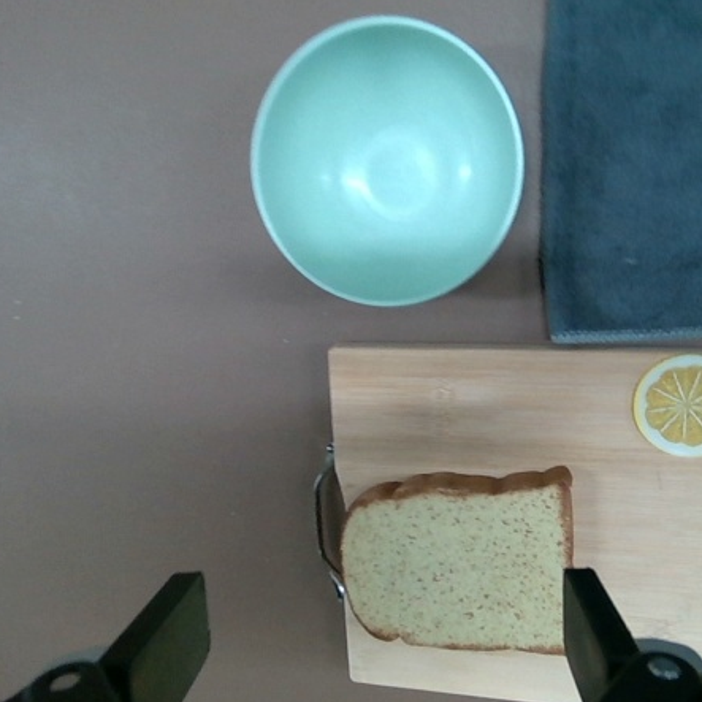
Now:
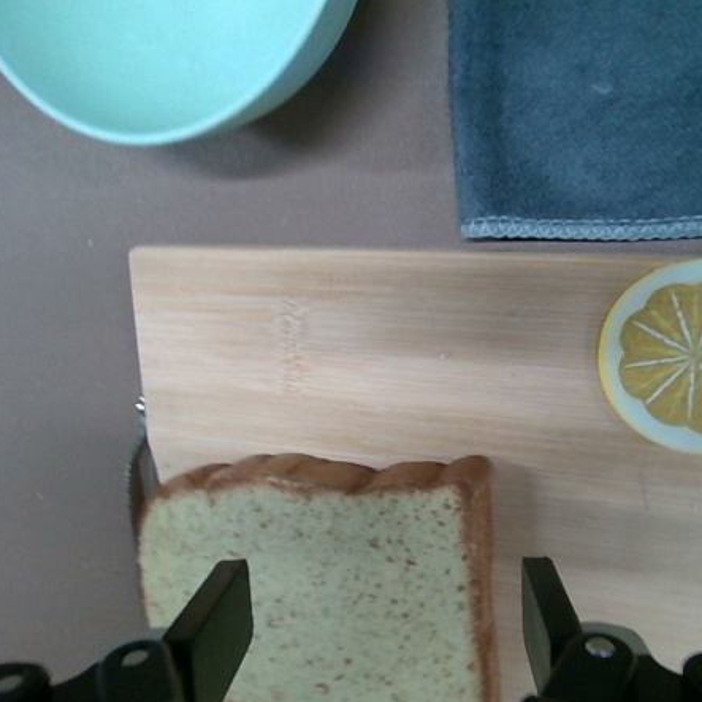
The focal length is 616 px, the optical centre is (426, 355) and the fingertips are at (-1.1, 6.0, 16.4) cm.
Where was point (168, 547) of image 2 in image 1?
[364, 537]
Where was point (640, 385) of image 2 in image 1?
[657, 422]
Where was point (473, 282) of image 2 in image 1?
[559, 367]
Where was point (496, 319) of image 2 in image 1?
[573, 387]
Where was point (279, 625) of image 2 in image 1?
[441, 579]
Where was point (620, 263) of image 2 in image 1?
[643, 355]
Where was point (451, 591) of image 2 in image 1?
[553, 546]
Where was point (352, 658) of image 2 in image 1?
[489, 594]
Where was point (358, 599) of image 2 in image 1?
[495, 557]
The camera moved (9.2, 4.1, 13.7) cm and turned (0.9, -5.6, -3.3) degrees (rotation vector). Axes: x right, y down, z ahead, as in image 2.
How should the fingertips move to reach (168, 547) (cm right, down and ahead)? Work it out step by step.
Same point in image 1: (364, 537)
Lens distortion: small
With the camera's turn undone = (364, 537) rotated by (-0.9, 5.6, 3.3) degrees = (414, 544)
Disparity in x = 414 - 168 = 246 px
Pixels from centre = 414 - 426 = -12 px
Depth = (focal length · move right - pixels from centre · move ahead) / disparity = (616 · 9.2 - (-12) · 13.7) / 246 = (5667.2 - (-164.4)) / 246 = 5831.6 / 246 = 23.7 cm
Right of the camera = (x - centre x) · depth / focal length = (168 - 426) · 23.7 / 616 = -9.9 cm
Down from the camera = (y - centre y) · depth / focal length = (547 - 355) · 23.7 / 616 = 7.4 cm
Offset = (right, down, depth) - fingertips = (-9.9, 7.4, 23.7) - (-1.1, 6.0, 16.4) = (-8.8, 1.4, 7.3) cm
If I closed now, would that point be between the fingertips? no
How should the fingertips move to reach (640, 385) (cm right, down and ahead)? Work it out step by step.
Same point in image 1: (657, 422)
Lens distortion: small
With the camera's turn undone = (657, 422) rotated by (-0.9, 5.6, 3.3) degrees = (724, 450)
Disparity in x = 724 - 640 = 84 px
Pixels from centre = 724 - 426 = 298 px
Depth = (focal length · move right - pixels from centre · move ahead) / disparity = (616 · 9.2 - 298 · 13.7) / 84 = (5667.2 - 4082.6) / 84 = 1584.6 / 84 = 18.9 cm
Right of the camera = (x - centre x) · depth / focal length = (640 - 426) · 18.9 / 616 = 6.6 cm
Down from the camera = (y - centre y) · depth / focal length = (385 - 355) · 18.9 / 616 = 0.9 cm
Offset = (right, down, depth) - fingertips = (6.6, 0.9, 18.9) - (-1.1, 6.0, 16.4) = (7.7, -5.1, 2.5) cm
If I closed now, would that point be between the fingertips? no
